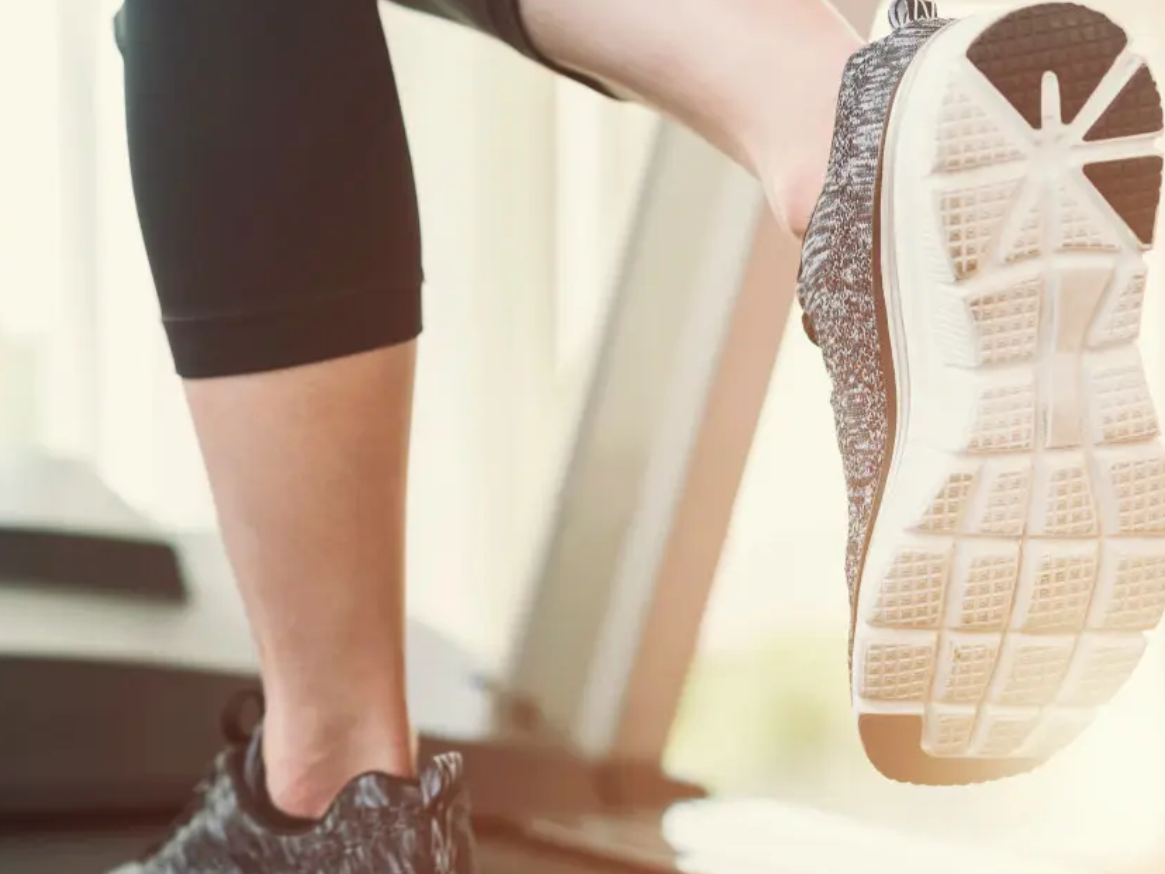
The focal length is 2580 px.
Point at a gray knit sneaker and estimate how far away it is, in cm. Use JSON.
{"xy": [995, 382], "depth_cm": 86.1}
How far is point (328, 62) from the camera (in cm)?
98.4
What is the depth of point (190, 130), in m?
0.981
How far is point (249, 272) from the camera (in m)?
0.980
